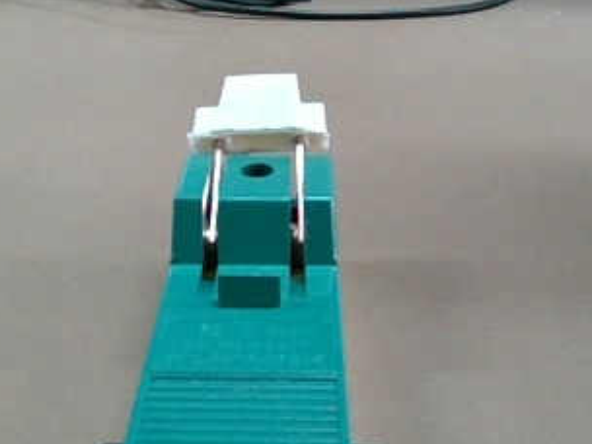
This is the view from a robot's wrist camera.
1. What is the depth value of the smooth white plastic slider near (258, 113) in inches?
8.5 in
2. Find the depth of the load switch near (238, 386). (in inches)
6.0 in
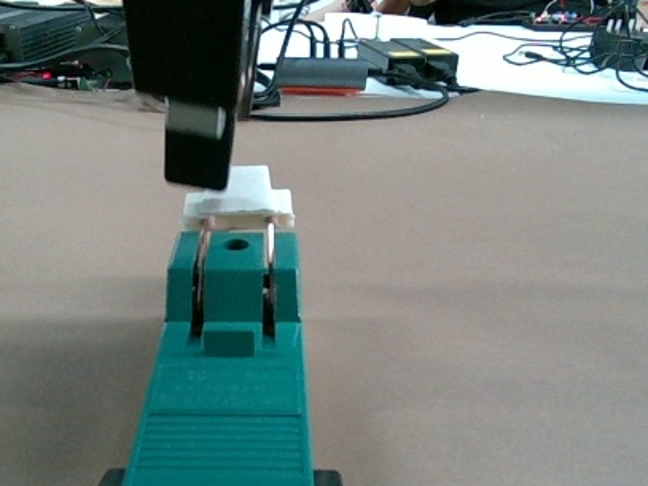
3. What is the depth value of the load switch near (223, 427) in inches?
5.7 in
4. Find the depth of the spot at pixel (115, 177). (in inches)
15.4 in
